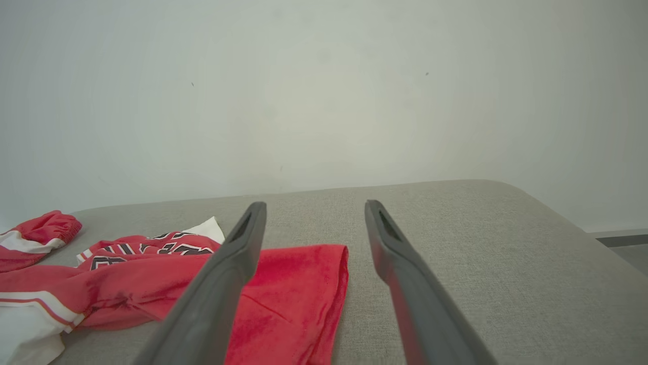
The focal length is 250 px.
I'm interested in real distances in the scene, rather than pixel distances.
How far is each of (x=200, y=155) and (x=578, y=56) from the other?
939 mm

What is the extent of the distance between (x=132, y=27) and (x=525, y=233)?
0.895m

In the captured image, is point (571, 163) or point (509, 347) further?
point (571, 163)

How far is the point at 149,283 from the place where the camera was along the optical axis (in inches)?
8.82

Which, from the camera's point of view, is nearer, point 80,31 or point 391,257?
point 391,257

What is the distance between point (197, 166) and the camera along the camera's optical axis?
0.700 metres

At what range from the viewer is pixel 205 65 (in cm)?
59.0

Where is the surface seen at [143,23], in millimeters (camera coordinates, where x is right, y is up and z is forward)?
(-436, 424, 562)

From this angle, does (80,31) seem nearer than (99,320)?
No

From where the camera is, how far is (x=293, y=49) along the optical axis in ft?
1.842

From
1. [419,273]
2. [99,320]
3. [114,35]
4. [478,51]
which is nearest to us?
[419,273]

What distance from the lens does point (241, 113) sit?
63.0 centimetres

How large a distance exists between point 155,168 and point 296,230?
59.5cm

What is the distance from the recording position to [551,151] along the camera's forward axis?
1.954 feet

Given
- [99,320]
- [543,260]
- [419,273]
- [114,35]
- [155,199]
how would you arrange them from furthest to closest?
[155,199], [114,35], [543,260], [99,320], [419,273]

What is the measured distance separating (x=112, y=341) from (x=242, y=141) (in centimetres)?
51.9

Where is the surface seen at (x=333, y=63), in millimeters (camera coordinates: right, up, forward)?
(17, 318, 566)

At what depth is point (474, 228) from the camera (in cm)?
33.1

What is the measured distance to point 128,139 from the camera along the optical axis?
68.6 cm

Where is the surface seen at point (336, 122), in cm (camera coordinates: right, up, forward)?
(2.7, 19.8, 61.9)

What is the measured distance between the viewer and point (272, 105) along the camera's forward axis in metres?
0.615

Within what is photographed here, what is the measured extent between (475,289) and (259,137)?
58.1 centimetres

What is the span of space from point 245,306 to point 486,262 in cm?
25.7
